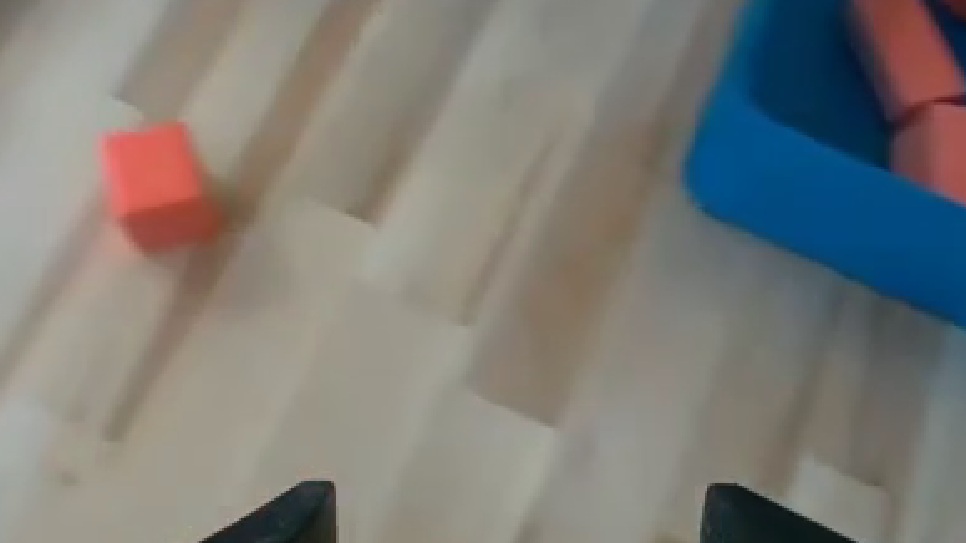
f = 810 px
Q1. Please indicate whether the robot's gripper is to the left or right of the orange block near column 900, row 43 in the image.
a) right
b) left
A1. b) left

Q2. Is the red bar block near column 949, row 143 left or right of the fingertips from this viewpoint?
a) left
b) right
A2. b) right

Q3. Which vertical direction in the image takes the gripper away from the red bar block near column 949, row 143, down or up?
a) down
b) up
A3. a) down

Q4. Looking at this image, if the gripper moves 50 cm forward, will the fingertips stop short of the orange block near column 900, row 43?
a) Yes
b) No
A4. b) No

